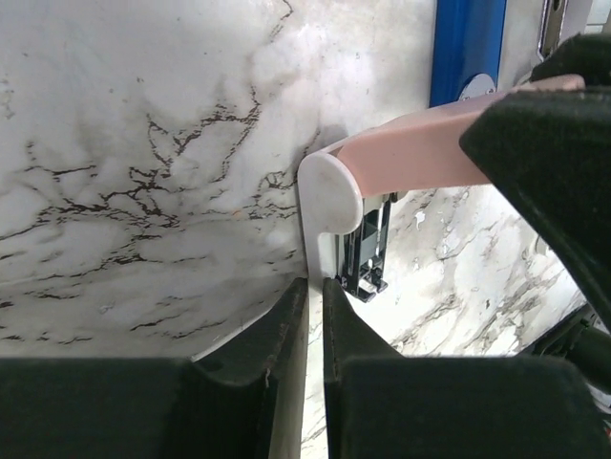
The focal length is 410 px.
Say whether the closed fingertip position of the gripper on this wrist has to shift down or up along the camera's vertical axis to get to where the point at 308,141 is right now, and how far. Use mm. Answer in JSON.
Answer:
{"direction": "up", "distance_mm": 48}

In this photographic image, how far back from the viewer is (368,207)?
0.12 meters

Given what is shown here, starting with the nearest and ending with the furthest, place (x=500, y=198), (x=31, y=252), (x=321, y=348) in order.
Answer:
(x=31, y=252)
(x=321, y=348)
(x=500, y=198)

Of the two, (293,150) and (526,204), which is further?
(293,150)

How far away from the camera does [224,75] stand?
0.11m

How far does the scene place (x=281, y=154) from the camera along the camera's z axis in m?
0.13

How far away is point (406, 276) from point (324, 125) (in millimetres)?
97

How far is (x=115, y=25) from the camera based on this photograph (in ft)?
0.29

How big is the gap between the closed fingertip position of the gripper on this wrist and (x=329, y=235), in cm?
2.2

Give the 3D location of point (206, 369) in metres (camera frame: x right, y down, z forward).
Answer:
(-0.017, 0.024, 0.073)

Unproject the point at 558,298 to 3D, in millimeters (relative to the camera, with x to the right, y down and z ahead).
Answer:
(253, 69, 391)

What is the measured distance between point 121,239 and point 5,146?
3.2 cm

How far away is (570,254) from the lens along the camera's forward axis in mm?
73

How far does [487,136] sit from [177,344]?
10.7 cm

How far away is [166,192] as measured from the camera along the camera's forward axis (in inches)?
4.33

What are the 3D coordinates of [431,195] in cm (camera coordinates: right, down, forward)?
(5.7, -1.5, 18.5)

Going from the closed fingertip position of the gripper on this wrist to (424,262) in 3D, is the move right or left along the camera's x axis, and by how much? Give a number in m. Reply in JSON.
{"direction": "right", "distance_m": 0.056}

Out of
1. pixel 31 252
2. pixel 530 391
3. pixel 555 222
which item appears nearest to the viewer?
pixel 530 391

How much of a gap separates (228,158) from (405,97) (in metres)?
0.07

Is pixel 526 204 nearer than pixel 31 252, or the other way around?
pixel 526 204

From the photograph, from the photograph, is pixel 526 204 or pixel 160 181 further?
pixel 160 181

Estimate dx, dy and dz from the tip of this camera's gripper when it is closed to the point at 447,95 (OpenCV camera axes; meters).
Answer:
(0.050, -0.071, 0.004)

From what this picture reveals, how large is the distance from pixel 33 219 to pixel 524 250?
286mm

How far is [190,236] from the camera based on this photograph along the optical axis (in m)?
0.12

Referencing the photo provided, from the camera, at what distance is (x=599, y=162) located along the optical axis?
6.1 centimetres

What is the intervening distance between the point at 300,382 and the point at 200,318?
0.136 ft

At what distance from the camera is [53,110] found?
0.291 feet
